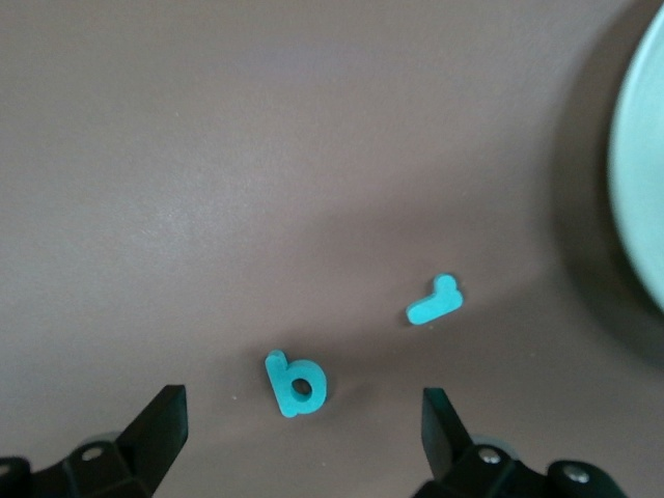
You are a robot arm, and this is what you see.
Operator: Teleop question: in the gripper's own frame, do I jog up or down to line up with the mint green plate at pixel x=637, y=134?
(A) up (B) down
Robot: A
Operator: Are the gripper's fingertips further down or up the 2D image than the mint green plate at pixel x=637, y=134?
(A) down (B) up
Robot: A
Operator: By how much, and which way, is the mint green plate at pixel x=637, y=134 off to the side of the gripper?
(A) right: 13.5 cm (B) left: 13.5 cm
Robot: A
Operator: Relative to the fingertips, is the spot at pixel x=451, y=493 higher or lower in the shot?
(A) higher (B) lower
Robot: B
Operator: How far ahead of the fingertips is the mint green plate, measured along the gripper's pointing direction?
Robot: 1.0 cm
